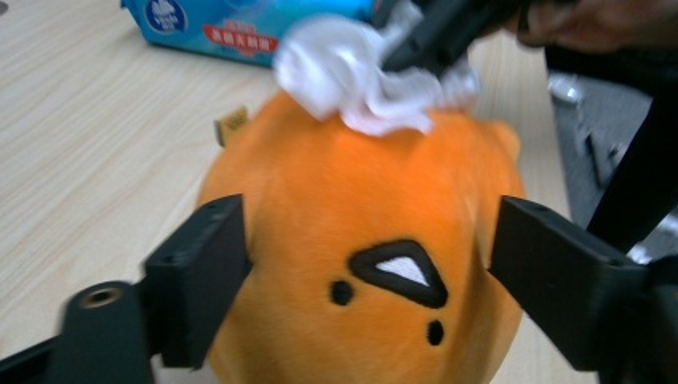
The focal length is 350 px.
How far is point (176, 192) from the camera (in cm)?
20.5
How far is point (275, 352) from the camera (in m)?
0.094
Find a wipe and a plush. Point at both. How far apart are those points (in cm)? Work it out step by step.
Wipe: pixel (333, 50), depth: about 9.7 cm
Plush: pixel (373, 304), depth: about 8.7 cm
Gap across the image: about 6.9 cm
Depth gap = 9.7 - 8.7 = 1.0 cm
Total distance = sqrt(gap across the image^2 + depth gap^2) = sqrt(6.9^2 + 1.0^2) = 7.0 cm
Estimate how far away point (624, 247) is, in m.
0.438
